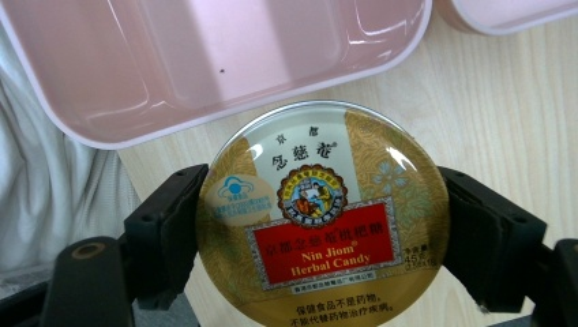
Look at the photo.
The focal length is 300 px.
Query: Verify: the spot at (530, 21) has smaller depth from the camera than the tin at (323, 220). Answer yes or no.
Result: No.
